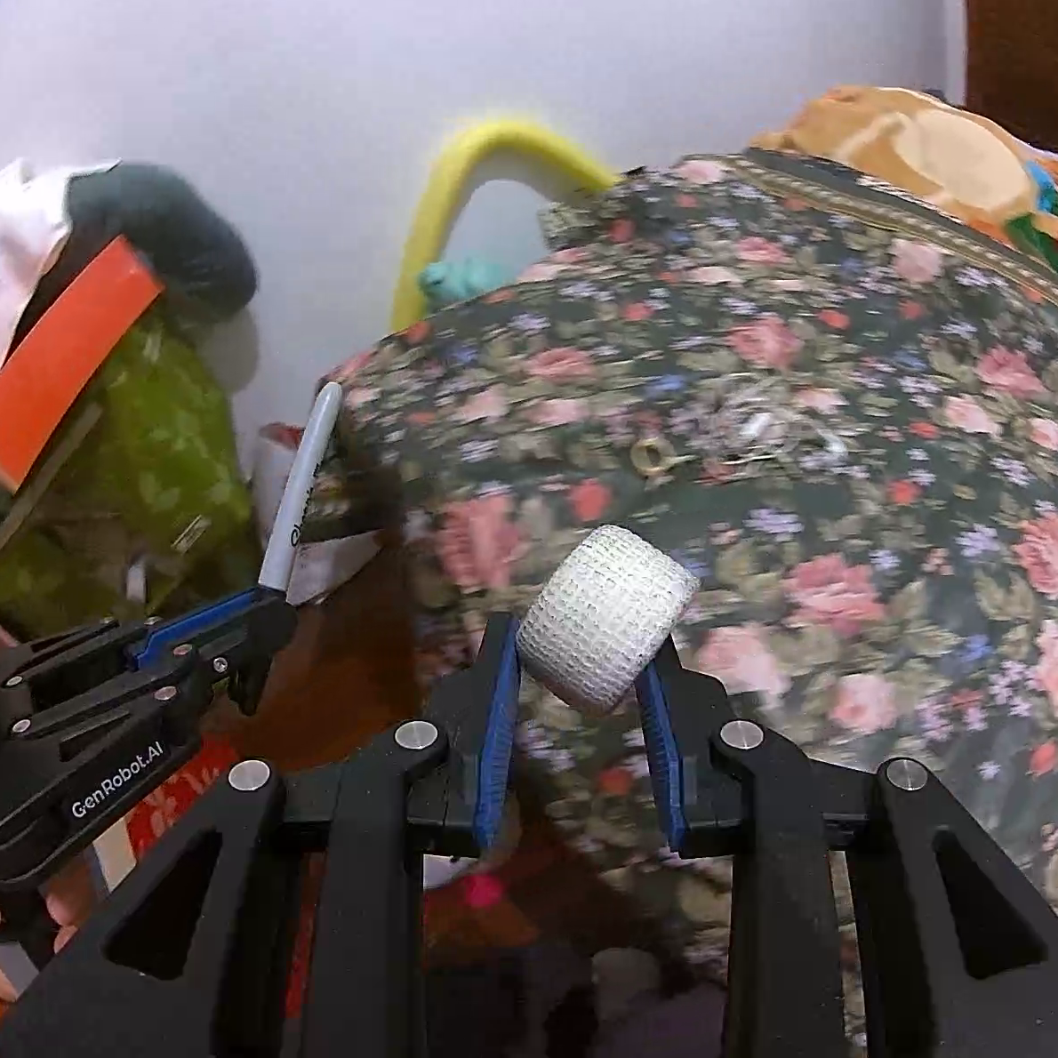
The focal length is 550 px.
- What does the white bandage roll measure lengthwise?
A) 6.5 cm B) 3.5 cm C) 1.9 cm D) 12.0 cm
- B)
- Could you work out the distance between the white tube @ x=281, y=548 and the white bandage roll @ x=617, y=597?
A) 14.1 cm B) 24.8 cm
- A)
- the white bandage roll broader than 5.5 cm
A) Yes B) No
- B)
